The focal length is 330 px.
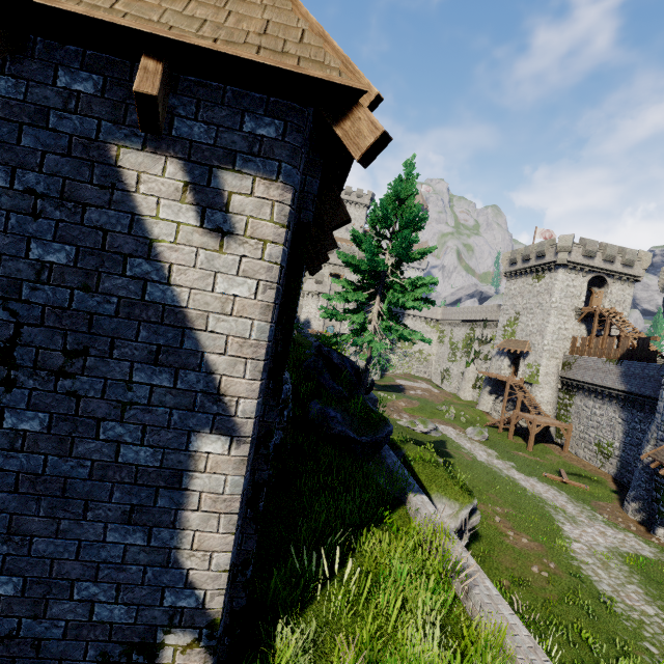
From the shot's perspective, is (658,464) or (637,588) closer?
(637,588)

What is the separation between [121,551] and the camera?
3.06 metres

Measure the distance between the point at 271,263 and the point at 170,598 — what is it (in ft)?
10.8

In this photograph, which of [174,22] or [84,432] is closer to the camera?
[174,22]

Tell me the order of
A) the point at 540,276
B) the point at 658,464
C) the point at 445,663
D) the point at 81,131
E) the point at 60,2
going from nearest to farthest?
the point at 60,2 → the point at 81,131 → the point at 445,663 → the point at 658,464 → the point at 540,276

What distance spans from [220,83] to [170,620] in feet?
16.0

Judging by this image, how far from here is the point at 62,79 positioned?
2855 millimetres

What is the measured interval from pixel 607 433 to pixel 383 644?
3549cm

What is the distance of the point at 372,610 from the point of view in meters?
4.93

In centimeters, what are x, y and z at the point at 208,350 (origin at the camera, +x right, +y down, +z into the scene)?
(-115, 17, 309)

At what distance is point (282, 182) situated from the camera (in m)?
3.11

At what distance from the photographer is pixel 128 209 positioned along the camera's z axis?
296cm

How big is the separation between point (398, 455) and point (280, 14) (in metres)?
15.4

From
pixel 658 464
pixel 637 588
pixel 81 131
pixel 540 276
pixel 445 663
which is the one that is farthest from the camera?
pixel 540 276

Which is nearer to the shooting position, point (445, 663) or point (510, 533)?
point (445, 663)

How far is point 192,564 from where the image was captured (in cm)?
315

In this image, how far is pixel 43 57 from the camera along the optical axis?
283 centimetres

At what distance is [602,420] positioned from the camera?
30.9 metres

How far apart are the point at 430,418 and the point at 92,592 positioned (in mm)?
39993

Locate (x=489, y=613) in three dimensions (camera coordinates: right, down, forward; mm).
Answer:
(2539, 4550, 5363)

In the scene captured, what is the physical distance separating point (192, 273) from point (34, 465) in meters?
2.20

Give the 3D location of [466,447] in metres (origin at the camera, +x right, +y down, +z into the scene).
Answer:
(12.55, 10.81, 31.02)

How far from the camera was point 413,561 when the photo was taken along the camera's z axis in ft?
19.1
